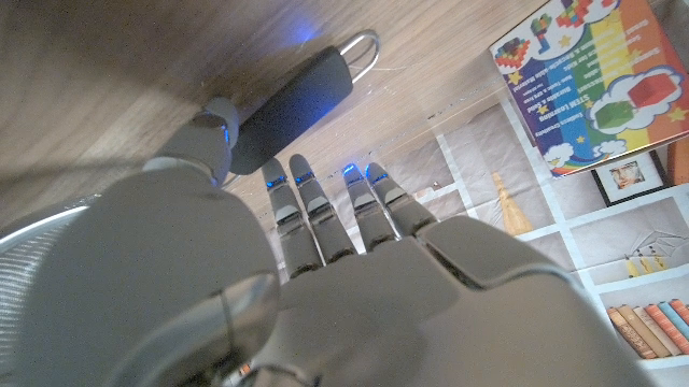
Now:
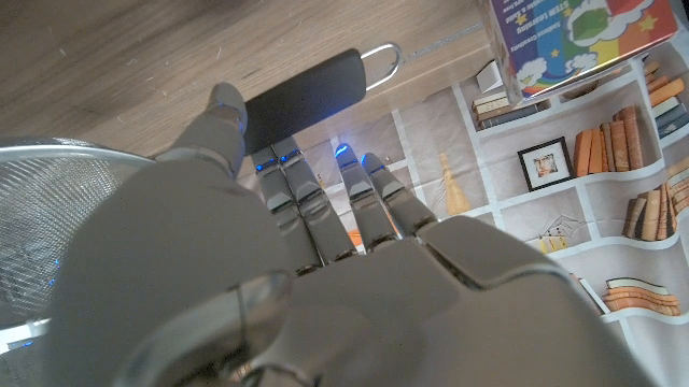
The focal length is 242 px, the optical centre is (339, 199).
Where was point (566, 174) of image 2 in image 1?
[658, 183]
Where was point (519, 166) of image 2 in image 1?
[591, 179]
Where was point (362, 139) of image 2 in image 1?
[408, 167]
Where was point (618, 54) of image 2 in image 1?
[648, 141]
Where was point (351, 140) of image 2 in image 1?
[397, 169]
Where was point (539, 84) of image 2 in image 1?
[568, 166]
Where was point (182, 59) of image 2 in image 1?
[263, 178]
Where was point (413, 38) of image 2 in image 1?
[446, 100]
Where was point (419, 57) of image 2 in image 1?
[456, 105]
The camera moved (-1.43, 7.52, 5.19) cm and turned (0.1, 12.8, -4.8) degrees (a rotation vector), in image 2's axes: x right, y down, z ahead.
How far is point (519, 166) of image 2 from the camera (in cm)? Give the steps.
Same point in image 1: (591, 179)
Lens distortion: small
Without the rotation = (591, 179) rotated by (-0.1, -12.8, 4.8) degrees = (499, 198)
Shift in y = 198 - 166 = 32 px
Pixels from centre = 198 - 199 = -1 px
Depth = (focal length * move down - pixels from centre * move ahead) / shift = (242 * 7.52 - (-1) * 5.19) / 32 = (1819.84 - (-5.19)) / 32 = 1825.03 / 32 = 57.0 cm
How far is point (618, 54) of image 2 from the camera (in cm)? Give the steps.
Same point in image 1: (648, 141)
Lens distortion: small, but non-square pixels can throw off triangulation
Depth by eye: about 17.5 cm
